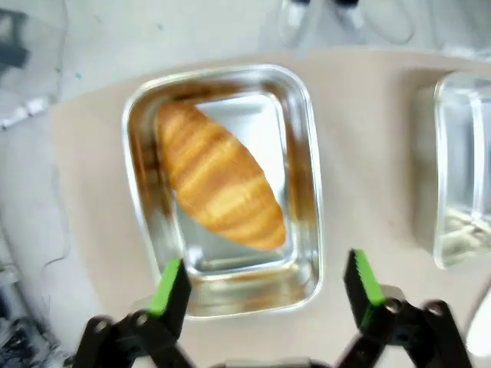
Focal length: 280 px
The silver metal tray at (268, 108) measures 13.1 cm across.
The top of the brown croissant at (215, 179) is 4.4 cm above the table.
